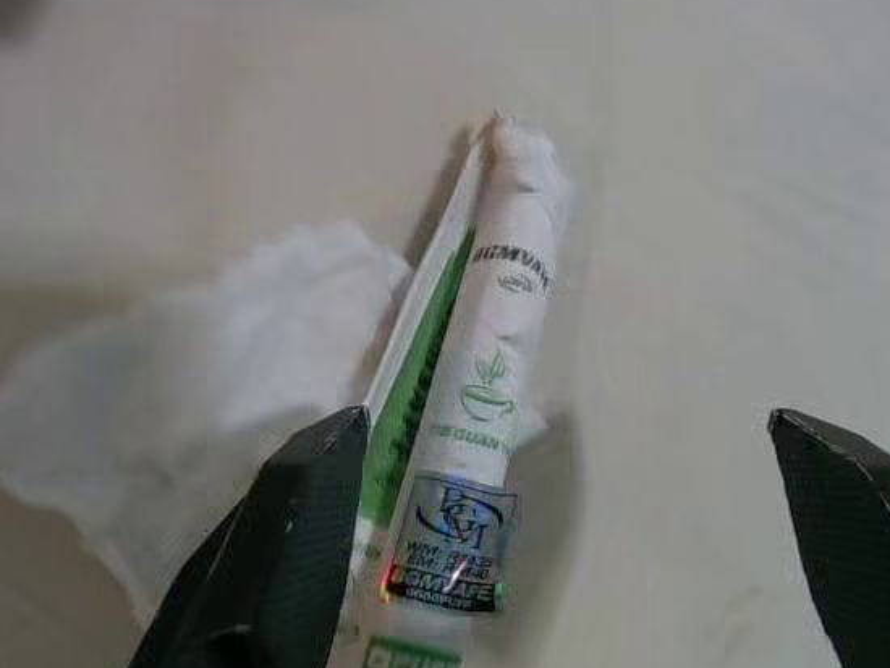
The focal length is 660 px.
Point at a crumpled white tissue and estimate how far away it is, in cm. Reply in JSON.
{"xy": [178, 401], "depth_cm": 11.1}
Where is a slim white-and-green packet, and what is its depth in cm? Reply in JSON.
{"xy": [484, 385], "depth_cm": 13.0}
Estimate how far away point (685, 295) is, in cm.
17.7
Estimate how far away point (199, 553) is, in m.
0.072
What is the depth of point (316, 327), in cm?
13.1
